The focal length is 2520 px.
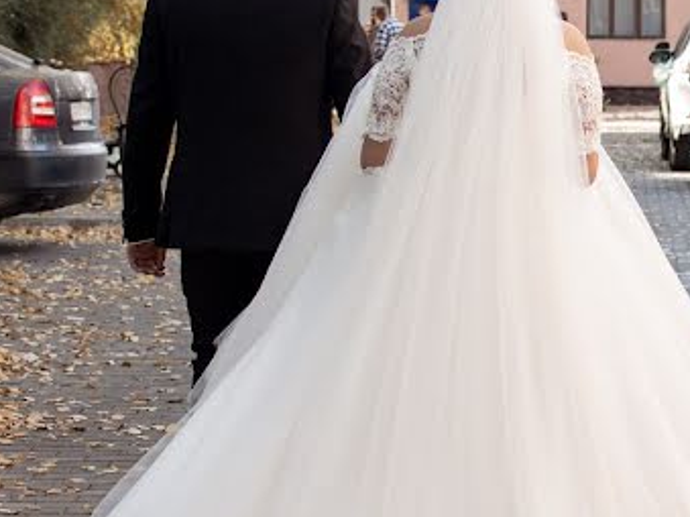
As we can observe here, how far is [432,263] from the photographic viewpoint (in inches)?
238

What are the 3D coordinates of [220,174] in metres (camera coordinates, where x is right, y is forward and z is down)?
(-0.34, 7.05, -0.23)

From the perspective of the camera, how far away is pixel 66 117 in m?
18.9

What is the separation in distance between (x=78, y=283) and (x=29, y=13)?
16.1 metres

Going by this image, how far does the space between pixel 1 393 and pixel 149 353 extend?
1574mm

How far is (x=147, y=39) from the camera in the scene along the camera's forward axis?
7.11 meters

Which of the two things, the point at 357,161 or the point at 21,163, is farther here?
the point at 21,163

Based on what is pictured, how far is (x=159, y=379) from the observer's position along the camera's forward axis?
12.2 meters

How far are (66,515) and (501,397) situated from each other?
3211 mm

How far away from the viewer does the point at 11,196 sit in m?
18.5

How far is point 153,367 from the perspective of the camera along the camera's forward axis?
41.6 feet

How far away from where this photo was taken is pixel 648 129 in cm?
4284

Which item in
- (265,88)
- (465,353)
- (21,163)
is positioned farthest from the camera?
(21,163)

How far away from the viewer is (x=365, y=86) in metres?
6.41

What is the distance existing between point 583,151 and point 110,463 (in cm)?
409

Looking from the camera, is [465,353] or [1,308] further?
[1,308]

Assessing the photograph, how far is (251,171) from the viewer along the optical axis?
702cm

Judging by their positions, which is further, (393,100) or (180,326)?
(180,326)

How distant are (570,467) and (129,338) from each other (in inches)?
322

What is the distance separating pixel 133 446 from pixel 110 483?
37.7 inches

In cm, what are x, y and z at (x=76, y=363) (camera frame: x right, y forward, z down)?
(-134, 1281, 52)

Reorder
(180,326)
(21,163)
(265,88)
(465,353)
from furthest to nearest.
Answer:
1. (21,163)
2. (180,326)
3. (265,88)
4. (465,353)

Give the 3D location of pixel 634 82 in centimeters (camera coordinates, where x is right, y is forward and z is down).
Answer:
(626, 5444, -382)
